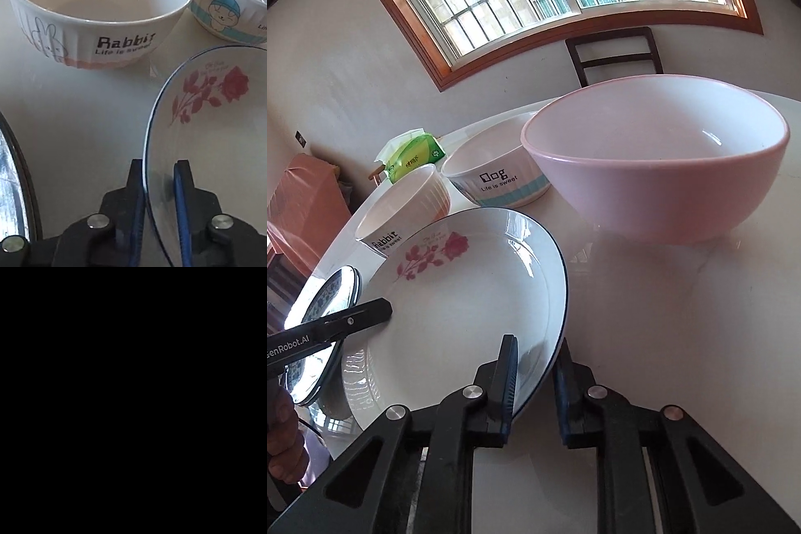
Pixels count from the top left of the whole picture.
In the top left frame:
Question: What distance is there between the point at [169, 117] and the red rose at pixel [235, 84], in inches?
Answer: 2.3 in

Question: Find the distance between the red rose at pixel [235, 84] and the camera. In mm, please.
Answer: 169 mm

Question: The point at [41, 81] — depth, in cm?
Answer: 16.7 cm

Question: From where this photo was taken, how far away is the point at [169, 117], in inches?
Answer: 5.6 in

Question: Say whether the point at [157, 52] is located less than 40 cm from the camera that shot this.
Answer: Yes

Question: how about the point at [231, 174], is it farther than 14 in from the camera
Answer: No

